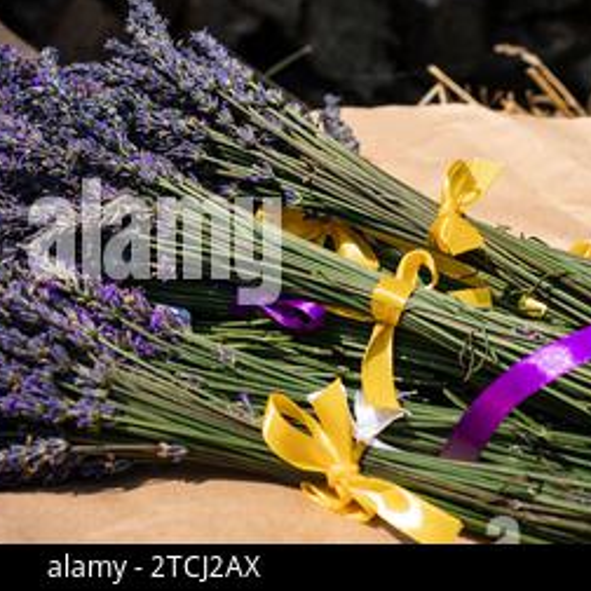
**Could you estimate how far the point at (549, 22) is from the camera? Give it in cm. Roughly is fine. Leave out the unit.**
212

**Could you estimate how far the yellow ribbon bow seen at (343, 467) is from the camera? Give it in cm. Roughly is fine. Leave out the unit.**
96

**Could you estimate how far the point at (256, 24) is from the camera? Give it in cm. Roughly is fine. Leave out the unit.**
196

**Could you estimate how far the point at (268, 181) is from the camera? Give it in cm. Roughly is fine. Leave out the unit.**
107

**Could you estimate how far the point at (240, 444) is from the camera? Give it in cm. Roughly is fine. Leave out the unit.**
96

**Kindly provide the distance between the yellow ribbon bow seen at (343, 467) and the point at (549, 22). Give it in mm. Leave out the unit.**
1248

